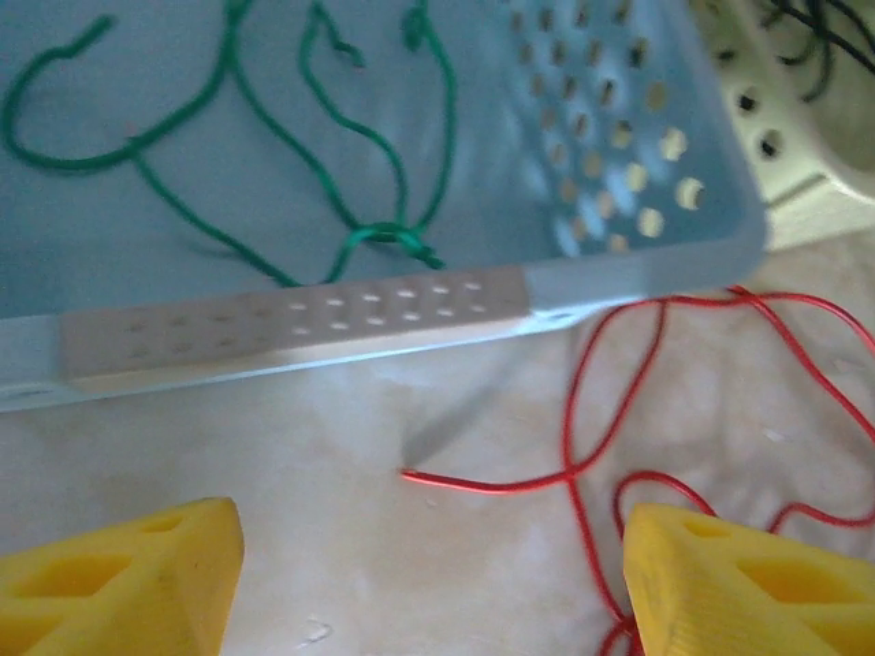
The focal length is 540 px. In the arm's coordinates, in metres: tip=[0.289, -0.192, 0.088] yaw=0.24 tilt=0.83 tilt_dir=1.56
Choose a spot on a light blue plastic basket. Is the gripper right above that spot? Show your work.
Light blue plastic basket: at (603, 190)
Where the gripper would land: (365, 526)
Offset right in the image ≈ 0.064 m
Offset up in the image ≈ 0.100 m
Image right, in the arm's axes = (cos(yaw), sin(yaw)) = (cos(0.24), sin(0.24)) = (0.971, 0.238)
Image up, in the arm's axes = (-sin(yaw), cos(yaw)) = (-0.238, 0.971)
Move = offset right × image right + offset up × image up = 0.064 × (0.971, 0.238) + 0.100 × (-0.238, 0.971) = (0.038, 0.112) m
New position = tip + move = (0.289, -0.192) + (0.038, 0.112) = (0.327, -0.080) m
Length of the move = √(0.038² + 0.112²) = 0.118 m
Lined up (within 0.02 m)? 0.118 ≥ 0.02, so no
